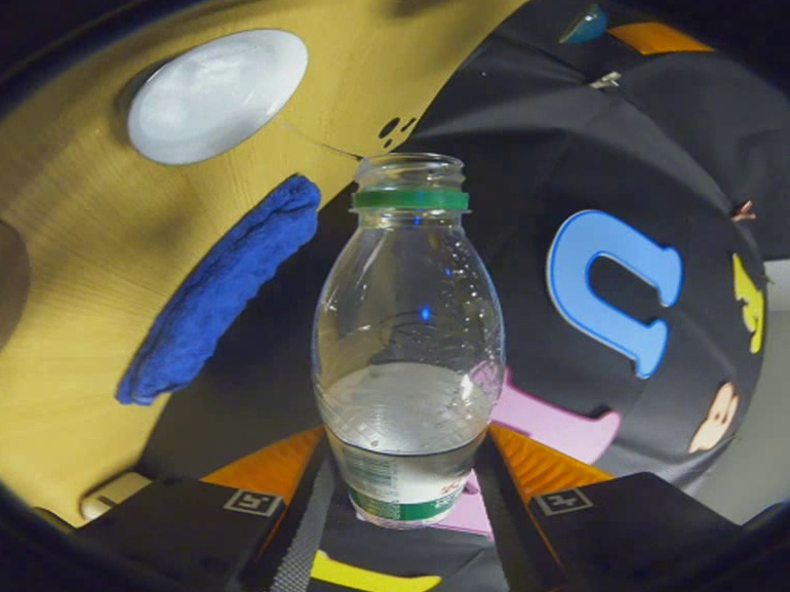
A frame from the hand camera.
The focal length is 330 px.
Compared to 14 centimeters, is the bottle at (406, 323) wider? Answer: no
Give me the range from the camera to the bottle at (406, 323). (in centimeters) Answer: 8.5
